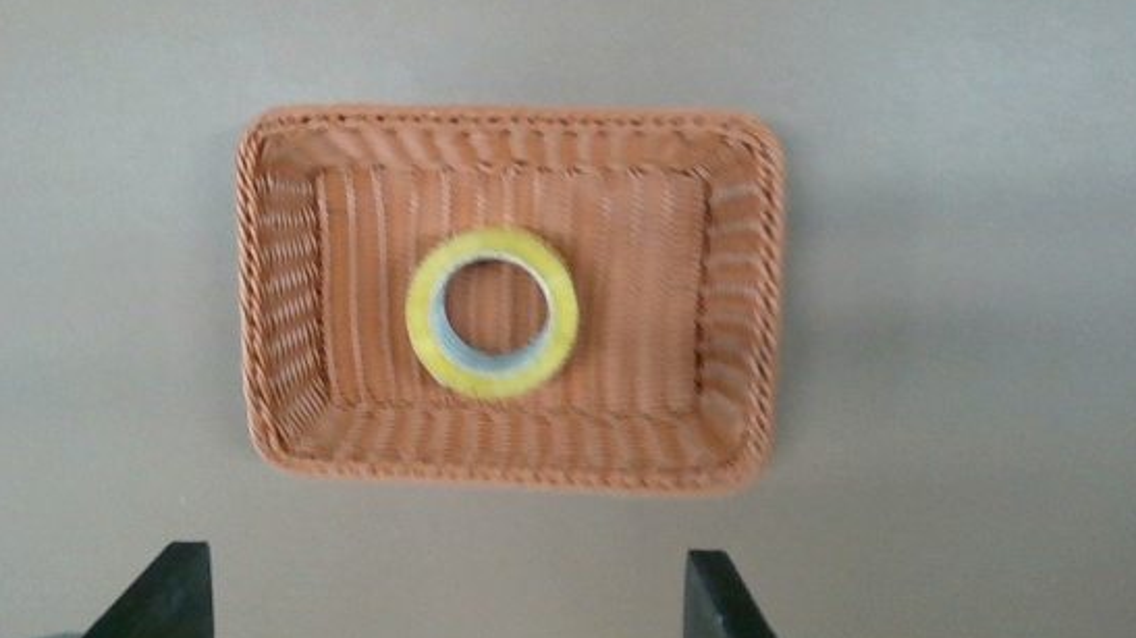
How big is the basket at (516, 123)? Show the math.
True size ≈ 34.6 cm
Edges: (239, 292), (779, 303)
Size in pixels = √((779 − 239)² + (303 − 292)²) = 540 px
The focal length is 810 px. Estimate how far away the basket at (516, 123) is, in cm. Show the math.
Distance from the camera = focal length × true size / size in pixels = 810 × 34.6 / 540 = 51.9 cm
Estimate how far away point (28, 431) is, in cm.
61.9
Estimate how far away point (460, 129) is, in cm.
50.8
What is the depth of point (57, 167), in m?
0.587
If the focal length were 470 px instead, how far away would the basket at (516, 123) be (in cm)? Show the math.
Distance from the camera = focal length × true size / size in pixels = 470 × 34.6 / 540 = 30.1 cm
